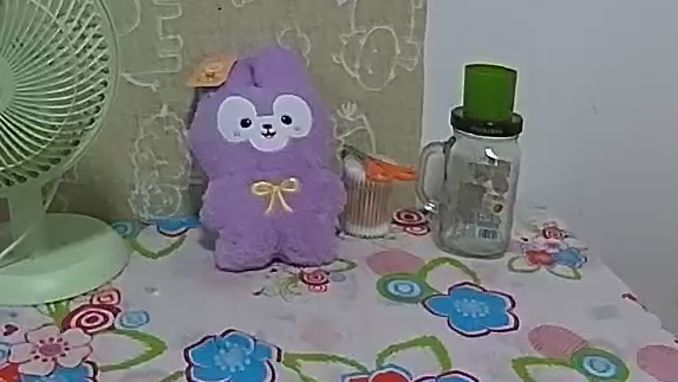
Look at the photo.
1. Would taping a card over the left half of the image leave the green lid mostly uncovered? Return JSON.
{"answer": "yes"}
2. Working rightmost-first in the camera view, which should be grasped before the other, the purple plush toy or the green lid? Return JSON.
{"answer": "the green lid"}
